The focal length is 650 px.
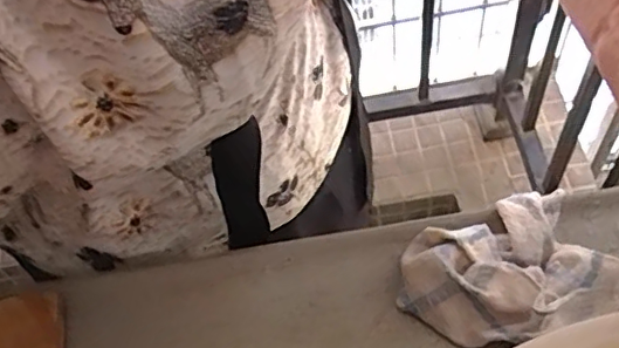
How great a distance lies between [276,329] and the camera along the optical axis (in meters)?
0.418

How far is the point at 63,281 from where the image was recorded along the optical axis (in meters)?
0.460

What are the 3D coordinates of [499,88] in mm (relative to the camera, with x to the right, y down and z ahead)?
(342, -154, 1180)

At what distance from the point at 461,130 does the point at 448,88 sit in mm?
110

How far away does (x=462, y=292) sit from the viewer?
15.63 inches

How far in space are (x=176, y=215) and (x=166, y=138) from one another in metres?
0.136

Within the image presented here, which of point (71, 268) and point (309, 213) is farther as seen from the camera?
point (309, 213)

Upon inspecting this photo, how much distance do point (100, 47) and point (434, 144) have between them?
3.641 ft

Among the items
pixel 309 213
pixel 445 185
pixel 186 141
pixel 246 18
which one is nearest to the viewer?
pixel 246 18

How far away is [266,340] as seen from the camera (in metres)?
0.416

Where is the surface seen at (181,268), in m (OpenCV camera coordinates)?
(-0.088, 0.066, 0.453)

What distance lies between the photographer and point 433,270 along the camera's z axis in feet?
1.294

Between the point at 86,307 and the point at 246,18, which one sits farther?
the point at 86,307

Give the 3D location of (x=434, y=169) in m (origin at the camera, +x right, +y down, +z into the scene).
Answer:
(0.246, -0.009, 1.283)

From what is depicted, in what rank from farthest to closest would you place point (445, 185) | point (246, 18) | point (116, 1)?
point (445, 185)
point (246, 18)
point (116, 1)

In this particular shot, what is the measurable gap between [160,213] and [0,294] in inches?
5.04

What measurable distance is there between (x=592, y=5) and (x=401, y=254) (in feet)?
0.714

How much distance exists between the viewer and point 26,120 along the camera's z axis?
284 millimetres

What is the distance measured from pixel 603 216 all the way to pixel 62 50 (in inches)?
13.60

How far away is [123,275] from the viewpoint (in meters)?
0.460

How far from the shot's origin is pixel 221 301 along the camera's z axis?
1.425 feet

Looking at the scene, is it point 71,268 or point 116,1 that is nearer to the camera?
point 116,1

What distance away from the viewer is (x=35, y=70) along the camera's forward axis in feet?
0.794
